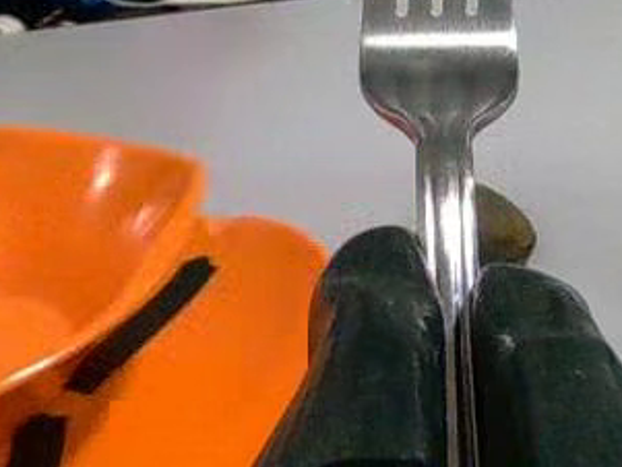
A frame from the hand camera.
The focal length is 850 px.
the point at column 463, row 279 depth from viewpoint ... 10 cm
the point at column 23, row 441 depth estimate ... 28 cm
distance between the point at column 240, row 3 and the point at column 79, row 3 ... 16 cm
